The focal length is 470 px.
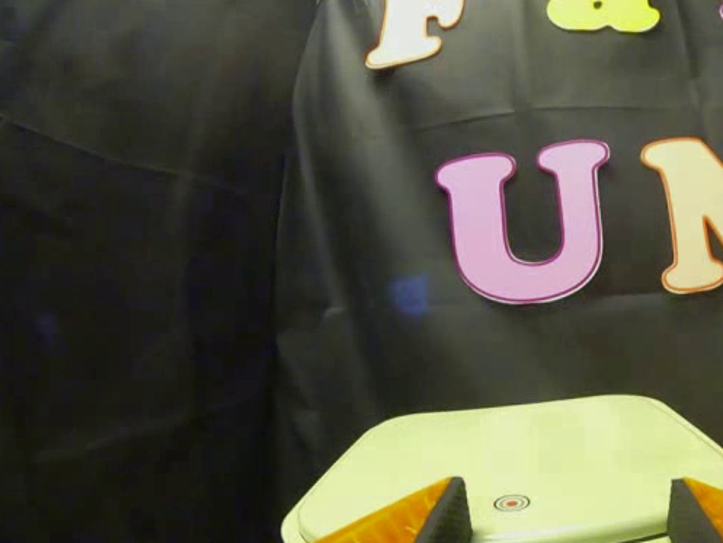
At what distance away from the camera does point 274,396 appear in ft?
2.768

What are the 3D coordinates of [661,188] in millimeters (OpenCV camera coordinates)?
(463, -158, 603)

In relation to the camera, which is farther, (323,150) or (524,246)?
(323,150)

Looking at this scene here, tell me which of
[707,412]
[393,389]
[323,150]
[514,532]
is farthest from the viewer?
[323,150]

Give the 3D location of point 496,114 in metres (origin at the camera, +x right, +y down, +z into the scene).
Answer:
(0.217, -0.314, 0.738)

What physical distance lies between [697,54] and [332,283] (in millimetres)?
834

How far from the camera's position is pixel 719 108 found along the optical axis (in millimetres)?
565

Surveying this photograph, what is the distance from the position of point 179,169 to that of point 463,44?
574mm

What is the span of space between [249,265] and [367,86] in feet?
1.460

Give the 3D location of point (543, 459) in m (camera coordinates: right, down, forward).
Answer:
(0.075, 0.098, 0.180)

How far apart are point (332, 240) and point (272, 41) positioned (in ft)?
1.640

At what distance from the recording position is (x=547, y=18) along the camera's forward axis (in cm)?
72.3

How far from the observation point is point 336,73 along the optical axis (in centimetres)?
90.7

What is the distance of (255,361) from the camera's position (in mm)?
813

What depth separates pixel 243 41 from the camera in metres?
0.776

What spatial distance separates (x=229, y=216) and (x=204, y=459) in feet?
1.451

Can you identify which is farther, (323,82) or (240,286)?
(323,82)

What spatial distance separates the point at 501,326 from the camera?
0.712 m

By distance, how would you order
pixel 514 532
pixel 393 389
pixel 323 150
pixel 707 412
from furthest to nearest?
pixel 323 150
pixel 393 389
pixel 707 412
pixel 514 532

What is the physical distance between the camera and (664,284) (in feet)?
1.939

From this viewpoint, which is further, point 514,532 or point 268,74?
point 268,74

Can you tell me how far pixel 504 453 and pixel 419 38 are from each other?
89.5cm

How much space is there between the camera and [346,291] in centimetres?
84.0
